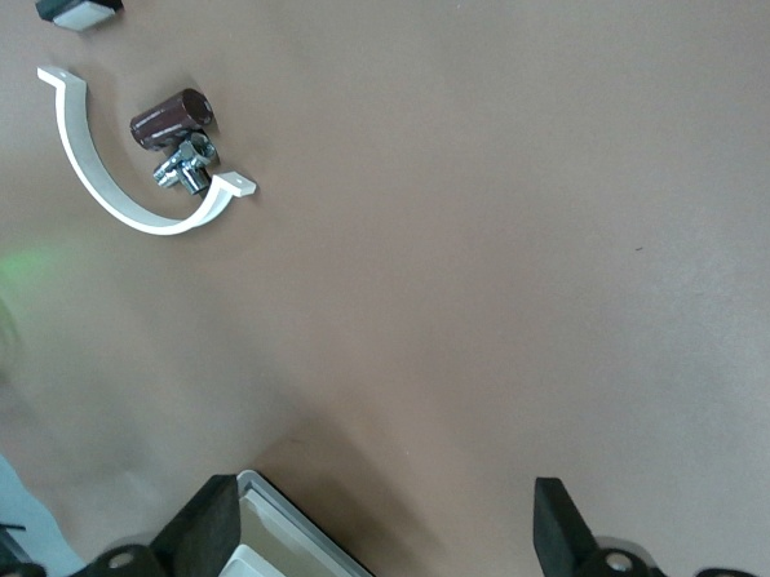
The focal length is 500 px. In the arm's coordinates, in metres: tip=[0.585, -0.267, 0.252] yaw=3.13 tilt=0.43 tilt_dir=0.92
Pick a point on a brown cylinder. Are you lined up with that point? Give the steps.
Brown cylinder: pixel (171, 115)
Where the gripper would land: (489, 260)
Offset right in the image ≈ -0.244 m
Offset up in the image ≈ 0.110 m
Image right, in the arm's axes = (cos(yaw), sin(yaw)) = (cos(3.13), sin(3.13)) = (-1.000, 0.012)
Image up, in the arm's axes = (-sin(yaw), cos(yaw)) = (-0.012, -1.000)
Move = offset right × image right + offset up × image up = -0.244 × (-1.000, 0.012) + 0.110 × (-0.012, -1.000) = (0.243, -0.113) m
New position = tip + move = (0.585, -0.267) + (0.243, -0.113) = (0.828, -0.380) m
Length of the move = √(0.243² + (-0.113)²) = 0.268 m
Lined up (within 0.02 m)? 0.268 ≥ 0.02, so no
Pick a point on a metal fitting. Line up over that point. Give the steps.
Metal fitting: pixel (185, 165)
Where the gripper would land: (489, 260)
Offset right in the image ≈ -0.250 m
Offset up in the image ≈ 0.070 m
Image right, in the arm's axes = (cos(yaw), sin(yaw)) = (cos(3.13), sin(3.13)) = (-1.000, 0.012)
Image up, in the arm's axes = (-sin(yaw), cos(yaw)) = (-0.012, -1.000)
Move = offset right × image right + offset up × image up = -0.250 × (-1.000, 0.012) + 0.070 × (-0.012, -1.000) = (0.249, -0.073) m
New position = tip + move = (0.585, -0.267) + (0.249, -0.073) = (0.834, -0.340) m
Length of the move = √(0.249² + (-0.073)²) = 0.259 m
Lined up to begin with (within 0.02 m)? 0.259 ≥ 0.02, so no
